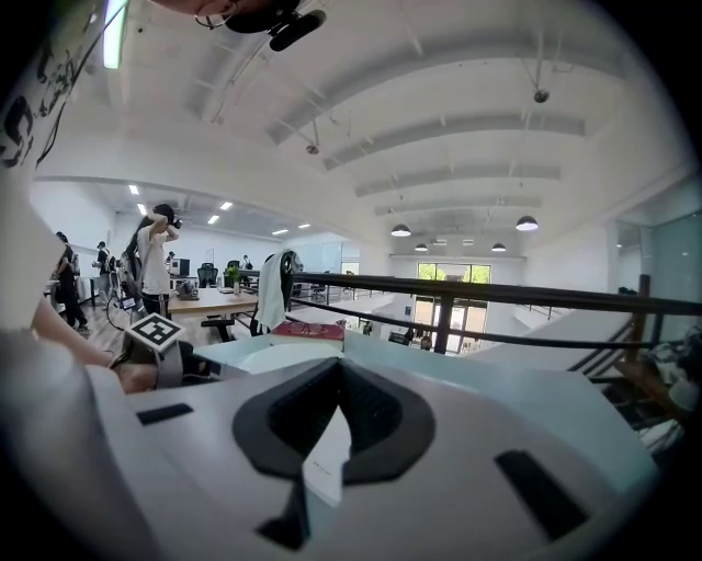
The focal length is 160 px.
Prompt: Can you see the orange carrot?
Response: nope

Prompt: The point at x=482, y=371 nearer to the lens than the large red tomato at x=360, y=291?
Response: There isn't a large red tomato in this view.

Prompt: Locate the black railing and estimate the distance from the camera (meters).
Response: x=493, y=293, 0.57m

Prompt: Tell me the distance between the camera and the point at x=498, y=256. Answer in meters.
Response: 5.05m

